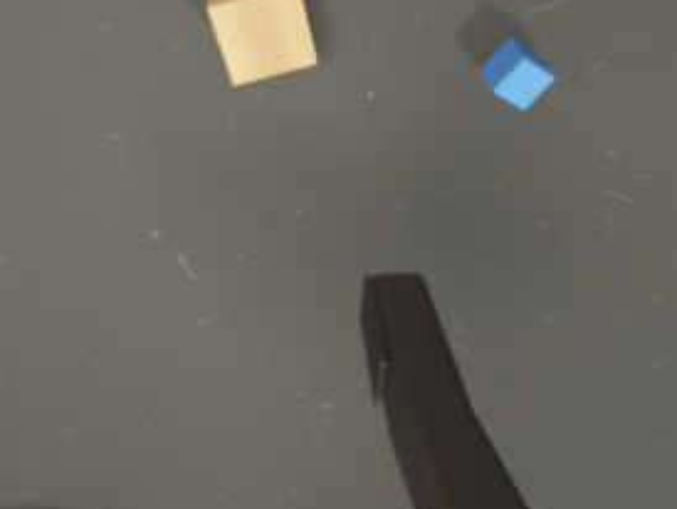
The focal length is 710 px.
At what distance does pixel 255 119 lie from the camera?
28.7cm

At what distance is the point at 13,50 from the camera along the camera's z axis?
0.819 feet

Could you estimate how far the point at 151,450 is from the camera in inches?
17.58

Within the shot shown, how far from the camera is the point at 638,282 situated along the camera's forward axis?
1.289ft

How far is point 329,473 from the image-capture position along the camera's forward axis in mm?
491

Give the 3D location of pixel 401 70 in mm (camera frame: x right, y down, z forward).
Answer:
(25, -73, 282)

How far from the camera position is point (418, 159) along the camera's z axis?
0.314 meters

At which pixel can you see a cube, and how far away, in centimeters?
(260,18), 22.6 centimeters

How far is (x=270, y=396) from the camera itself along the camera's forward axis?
1.385ft

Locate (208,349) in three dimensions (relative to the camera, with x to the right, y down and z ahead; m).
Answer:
(-0.071, 0.052, 0.385)

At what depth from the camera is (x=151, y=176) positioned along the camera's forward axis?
299 millimetres

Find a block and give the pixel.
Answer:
[517, 72]
